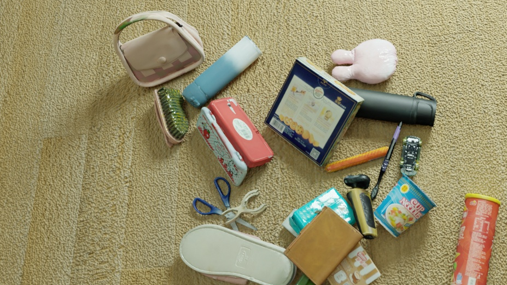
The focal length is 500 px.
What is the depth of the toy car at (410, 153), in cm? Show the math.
Opposite edges: (413, 136), (407, 176)
True span parallel to the image plane ≈ 9.0 cm
Span in pixels = sqrt((413 - 407)^2 + (176 - 136)^2) = 40 px
Distance from the camera = focal length * true span / span in pixels = 500 * 9.0 / 40 = 112.5 cm
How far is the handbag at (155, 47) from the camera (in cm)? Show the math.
Opposite edges: (121, 62), (196, 29)
True span parallel to the image plane ≈ 19.8 cm
Span in pixels = sqrt((196 - 121)^2 + (62 - 29)^2) = 82 px
Distance from the camera = focal length * true span / span in pixels = 500 * 19.8 / 82 = 120.7 cm
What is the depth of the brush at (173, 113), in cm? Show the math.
Opposite edges: (165, 87), (176, 144)
True span parallel to the image plane ≈ 14.3 cm
Span in pixels = sqrt((176 - 165)^2 + (144 - 87)^2) = 58 px
Distance from the camera = focal length * true span / span in pixels = 500 * 14.3 / 58 = 123.3 cm
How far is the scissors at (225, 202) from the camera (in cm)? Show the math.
Opposite edges: (220, 176), (252, 230)
True span parallel to the image plane ≈ 14.4 cm
Span in pixels = sqrt((252 - 220)^2 + (230 - 176)^2) = 63 px
Distance from the camera = focal length * true span / span in pixels = 500 * 14.4 / 63 = 114.3 cm
